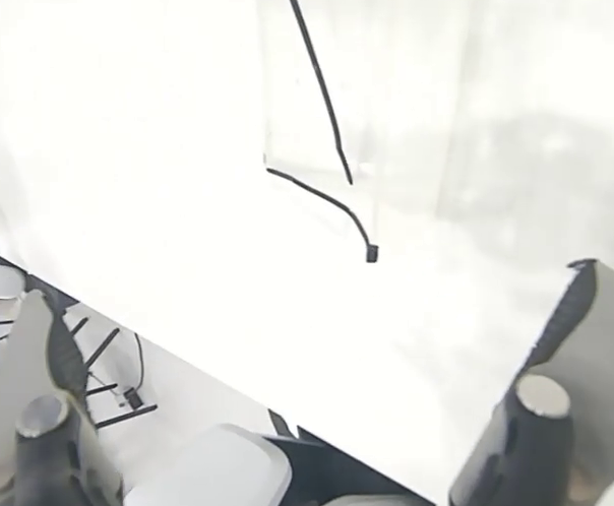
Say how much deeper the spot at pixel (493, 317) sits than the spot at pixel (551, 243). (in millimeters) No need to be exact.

roughly 24 mm

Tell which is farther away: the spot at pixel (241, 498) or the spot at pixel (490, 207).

the spot at pixel (241, 498)

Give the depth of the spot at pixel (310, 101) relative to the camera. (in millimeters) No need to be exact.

roughly 190 mm

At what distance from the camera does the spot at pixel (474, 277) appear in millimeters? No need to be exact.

roughly 172 mm

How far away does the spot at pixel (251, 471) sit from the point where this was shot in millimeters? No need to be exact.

roughly 532 mm

